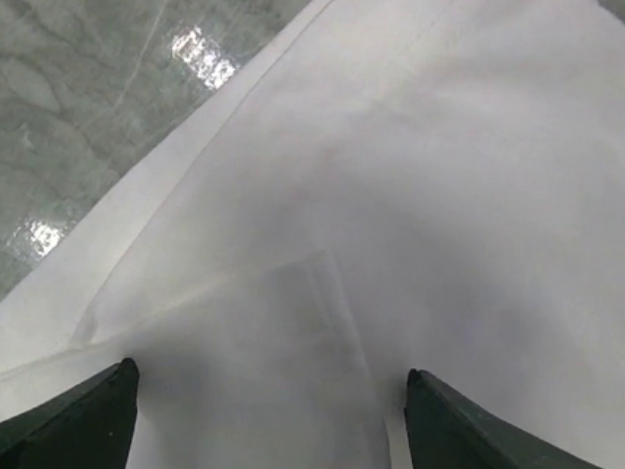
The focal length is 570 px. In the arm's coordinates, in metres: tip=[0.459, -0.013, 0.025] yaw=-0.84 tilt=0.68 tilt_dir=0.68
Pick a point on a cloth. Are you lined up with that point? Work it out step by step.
Cloth: pixel (456, 183)
Going straight down, the gripper lands at: (270, 368)
Gap right in the image ≈ 0.048 m
Gap up in the image ≈ 0.051 m
Image right, in the arm's axes = (cos(yaw), sin(yaw)) = (cos(-0.84), sin(-0.84)) = (0.667, -0.745)
Image up, in the arm's axes = (-sin(yaw), cos(yaw)) = (0.745, 0.667)
Move = gap right · image right + gap up · image up = 0.048 · (0.667, -0.745) + 0.051 · (0.745, 0.667) = (0.070, -0.002) m
Goal = tip + move = (0.459, -0.013) + (0.070, -0.002) = (0.529, -0.015) m
Length of the move = √(0.070² + (-0.002)²) = 0.070 m
Lined up (within 0.02 m)? 0.070 ≥ 0.02, so no
